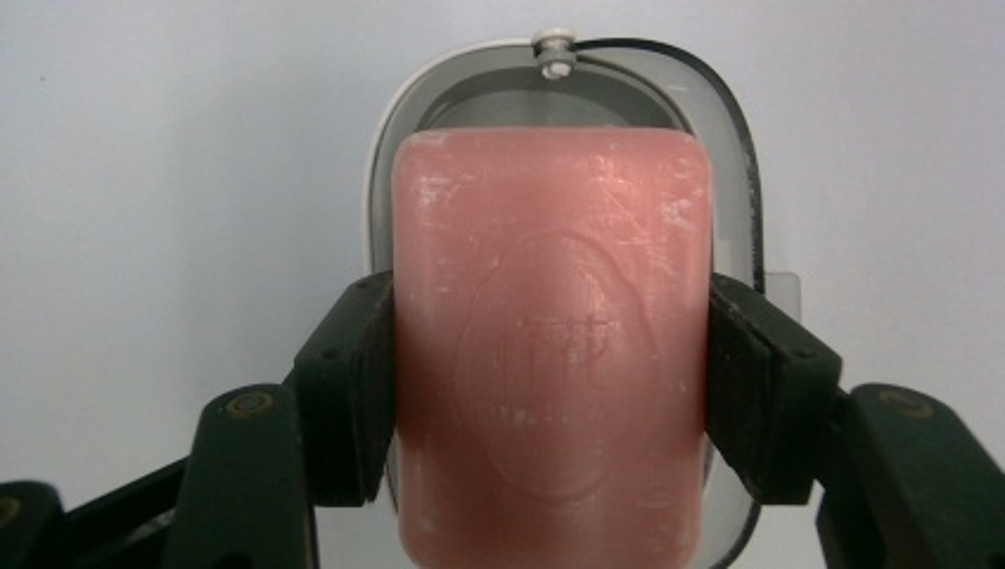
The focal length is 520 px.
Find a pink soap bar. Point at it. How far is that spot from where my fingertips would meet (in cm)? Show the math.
Where the fingertips would meet: pixel (542, 314), depth ≈ 11.2 cm
Pink soap bar: pixel (553, 231), depth ≈ 6.8 cm
Forward = object depth - fingertip depth = 6.8 - 11.2 = -4.4 cm
Right of the fingertips ≈ -0.2 cm
Down from the fingertips ≈ -1.3 cm
Distance = √(forward² + right² + down²) = √((-4.4)² + (-0.2)² + (-1.3)²) = 4.6 cm
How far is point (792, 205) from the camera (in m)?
0.164
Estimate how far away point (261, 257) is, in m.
0.165
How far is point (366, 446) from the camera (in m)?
0.066
